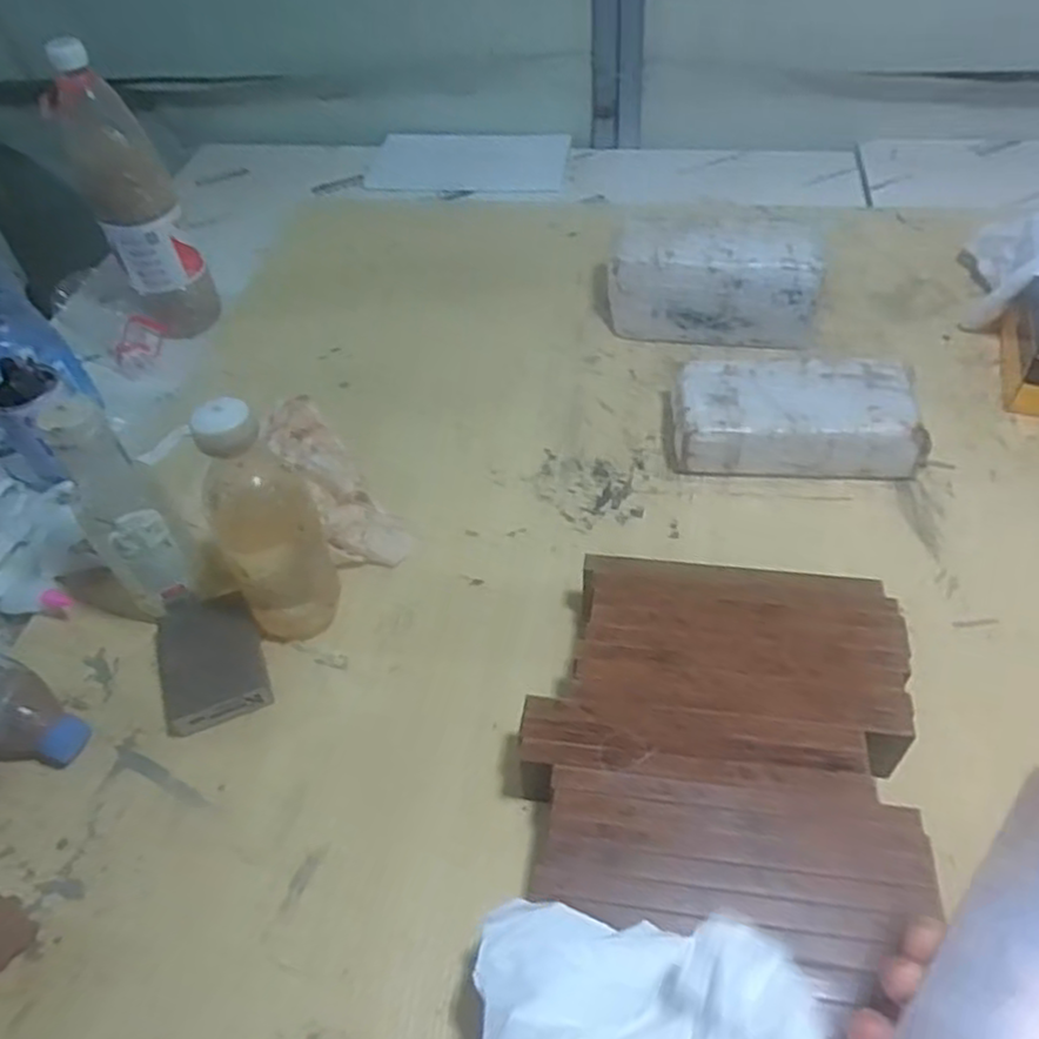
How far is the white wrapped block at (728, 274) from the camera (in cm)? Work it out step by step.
Endpoints: (607, 274), (822, 286)
Actual size ≈ 22.6 cm
Apparent size = sqrt((822 - 607)^2 + (286 - 274)^2) = 215 px
Focal length ≈ 800 px
Depth = focal length * actual size / apparent size = 800 * 22.6 / 215 = 84.1 cm
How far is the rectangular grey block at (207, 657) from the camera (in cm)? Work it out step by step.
Endpoints: (191, 594), (191, 735)
Actual size ≈ 10.9 cm
Apparent size = 735 - 594 = 141 px
Depth = focal length * actual size / apparent size = 800 * 10.9 / 141 = 61.8 cm
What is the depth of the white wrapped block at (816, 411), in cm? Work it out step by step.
Endpoints: (672, 414), (922, 422)
Actual size ≈ 22.9 cm
Apparent size = sqrt((922 - 672)^2 + (422 - 414)^2) = 250 px
Depth = focal length * actual size / apparent size = 800 * 22.9 / 250 = 73.3 cm
